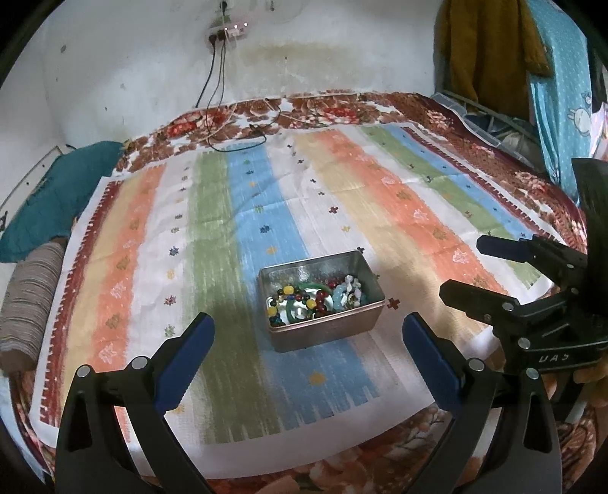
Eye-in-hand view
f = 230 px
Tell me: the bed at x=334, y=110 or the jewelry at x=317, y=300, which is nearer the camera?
The jewelry
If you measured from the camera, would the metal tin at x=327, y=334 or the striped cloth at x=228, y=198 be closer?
The metal tin
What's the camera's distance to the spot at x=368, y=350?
275 millimetres
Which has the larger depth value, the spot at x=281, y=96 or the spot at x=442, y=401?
The spot at x=281, y=96
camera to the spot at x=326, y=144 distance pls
704 millimetres
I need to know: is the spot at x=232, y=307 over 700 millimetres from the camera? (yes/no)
No
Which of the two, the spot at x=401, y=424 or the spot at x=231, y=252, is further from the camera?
The spot at x=231, y=252
